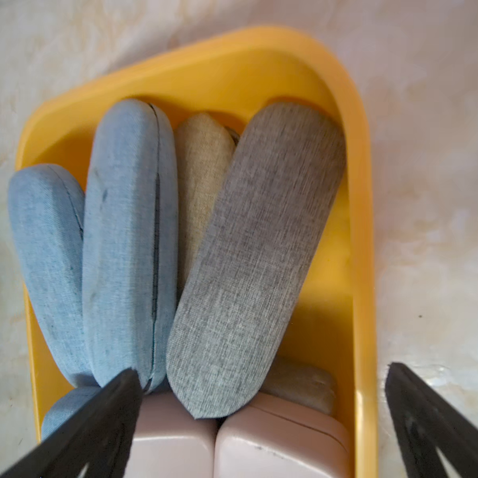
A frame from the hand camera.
Aiming the tool tip at the yellow tub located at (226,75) without moving forward requires 2 centimetres left and 9 centimetres up.
Looking through the camera, the yellow tub is about 14 centimetres away.
